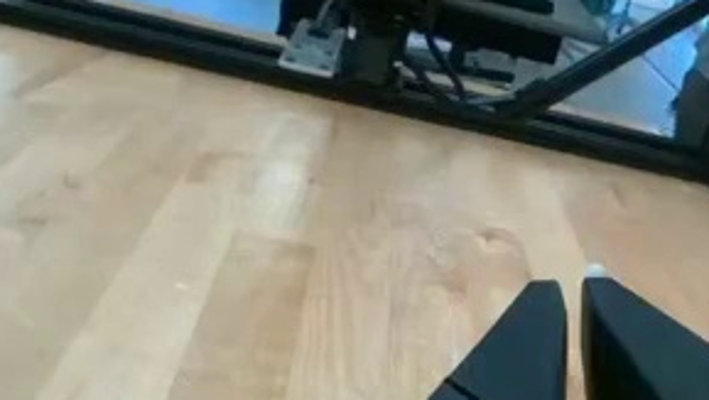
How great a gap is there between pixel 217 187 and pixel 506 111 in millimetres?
331

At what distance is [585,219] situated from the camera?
618 mm

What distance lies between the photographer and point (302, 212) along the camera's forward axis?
534 mm

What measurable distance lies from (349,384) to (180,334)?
8.3 cm

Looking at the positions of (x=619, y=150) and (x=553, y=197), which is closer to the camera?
(x=553, y=197)

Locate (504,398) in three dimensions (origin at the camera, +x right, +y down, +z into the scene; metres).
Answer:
(0.013, 0.018, 0.070)

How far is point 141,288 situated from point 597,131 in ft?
1.74

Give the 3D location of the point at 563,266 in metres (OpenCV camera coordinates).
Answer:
(0.145, 0.046, 0.537)

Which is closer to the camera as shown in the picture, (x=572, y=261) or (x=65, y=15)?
(x=572, y=261)

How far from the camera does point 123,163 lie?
545 millimetres

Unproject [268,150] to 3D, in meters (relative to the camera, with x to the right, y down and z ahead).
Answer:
(-0.061, -0.037, 0.610)

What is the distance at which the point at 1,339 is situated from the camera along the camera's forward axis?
0.37m

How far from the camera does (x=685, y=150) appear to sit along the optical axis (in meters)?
0.80

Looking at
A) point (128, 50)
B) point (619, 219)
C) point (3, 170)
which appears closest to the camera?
point (3, 170)

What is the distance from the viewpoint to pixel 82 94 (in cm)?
63.2

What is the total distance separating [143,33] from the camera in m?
0.76

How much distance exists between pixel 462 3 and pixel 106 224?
0.69m

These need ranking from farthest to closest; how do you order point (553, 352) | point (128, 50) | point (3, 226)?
point (128, 50)
point (3, 226)
point (553, 352)

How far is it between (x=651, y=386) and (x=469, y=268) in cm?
44.0

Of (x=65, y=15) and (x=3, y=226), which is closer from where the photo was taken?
(x=3, y=226)

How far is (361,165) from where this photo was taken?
0.62 m

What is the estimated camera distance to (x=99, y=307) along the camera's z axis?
15.83 inches

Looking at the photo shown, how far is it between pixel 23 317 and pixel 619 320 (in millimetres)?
349
